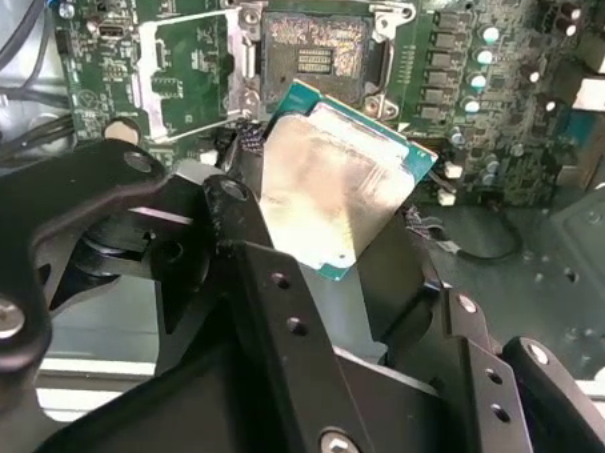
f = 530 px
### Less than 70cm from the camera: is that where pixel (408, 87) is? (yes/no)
Yes.

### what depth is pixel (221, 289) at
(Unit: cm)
9.1

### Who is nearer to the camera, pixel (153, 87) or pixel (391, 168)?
pixel (391, 168)

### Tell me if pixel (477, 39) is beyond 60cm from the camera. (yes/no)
No.

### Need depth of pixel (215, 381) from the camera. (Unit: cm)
7.2

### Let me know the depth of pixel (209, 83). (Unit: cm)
30.2

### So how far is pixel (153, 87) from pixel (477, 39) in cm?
18.3

